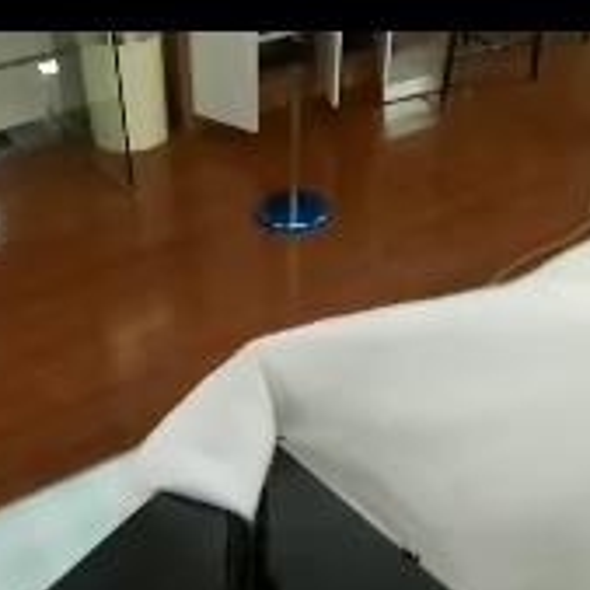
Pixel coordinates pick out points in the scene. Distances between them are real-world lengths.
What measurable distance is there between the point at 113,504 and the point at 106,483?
3.1 centimetres

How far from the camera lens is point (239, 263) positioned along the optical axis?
227.8cm

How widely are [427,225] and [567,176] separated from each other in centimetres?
56.4

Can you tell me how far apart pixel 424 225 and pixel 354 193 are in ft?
0.843

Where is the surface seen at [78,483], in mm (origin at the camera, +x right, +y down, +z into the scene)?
(-229, 200, 871)

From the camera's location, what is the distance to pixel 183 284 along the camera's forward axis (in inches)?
86.15

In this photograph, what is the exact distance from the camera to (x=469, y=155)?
111.31 inches

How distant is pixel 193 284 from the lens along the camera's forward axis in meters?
2.191

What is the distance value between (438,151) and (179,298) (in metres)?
1.148

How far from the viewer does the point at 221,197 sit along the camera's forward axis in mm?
2537

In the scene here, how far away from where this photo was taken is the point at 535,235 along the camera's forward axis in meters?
2.460

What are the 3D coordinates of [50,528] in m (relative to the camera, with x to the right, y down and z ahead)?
(-0.246, 0.236, 0.825)

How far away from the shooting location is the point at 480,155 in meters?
2.828

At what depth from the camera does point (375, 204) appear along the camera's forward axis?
8.430 ft

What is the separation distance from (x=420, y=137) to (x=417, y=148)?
8.6cm

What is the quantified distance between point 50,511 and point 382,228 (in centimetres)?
174.5

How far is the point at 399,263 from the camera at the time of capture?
7.642ft

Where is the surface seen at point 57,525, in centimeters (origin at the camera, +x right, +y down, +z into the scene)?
(-24.0, 23.3, 82.8)
